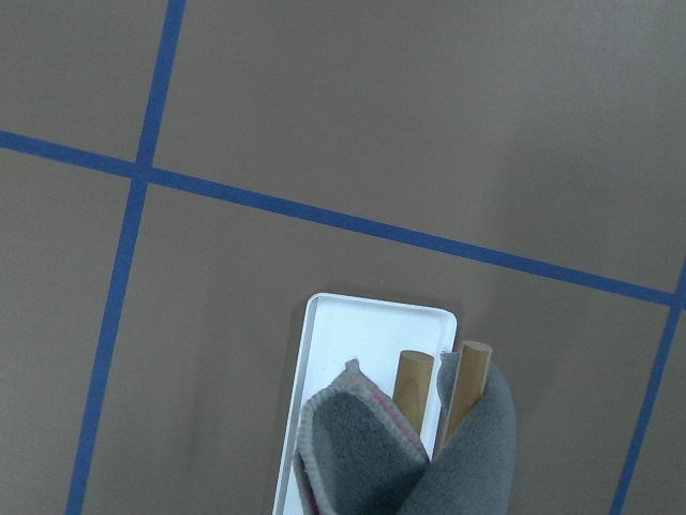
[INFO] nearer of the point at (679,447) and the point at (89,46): the point at (89,46)
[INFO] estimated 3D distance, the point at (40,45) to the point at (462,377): 0.31 meters
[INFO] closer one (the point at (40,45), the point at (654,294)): the point at (40,45)
